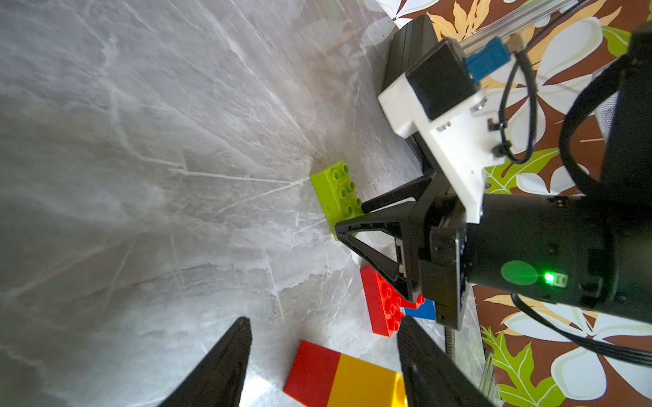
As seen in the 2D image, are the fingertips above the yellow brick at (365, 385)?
yes
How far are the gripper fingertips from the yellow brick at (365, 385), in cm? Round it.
approximately 6cm
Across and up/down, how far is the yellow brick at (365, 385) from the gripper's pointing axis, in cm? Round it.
right: 2cm / down: 5cm
